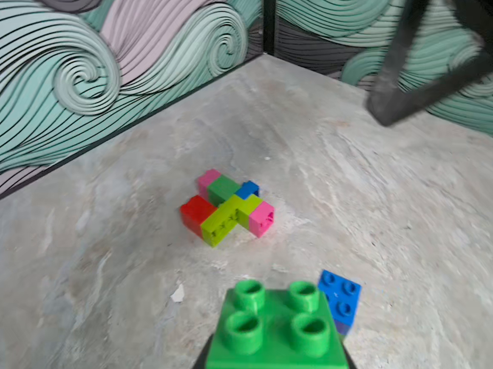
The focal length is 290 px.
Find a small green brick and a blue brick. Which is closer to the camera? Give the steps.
Small green brick: pixel (220, 222), depth ≈ 36.3 cm
Blue brick: pixel (342, 291), depth ≈ 23.5 cm
Comparison: 23.5 < 36.3
Answer: blue brick
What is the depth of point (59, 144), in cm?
49.5
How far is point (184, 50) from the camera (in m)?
0.613
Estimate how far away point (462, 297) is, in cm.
33.7
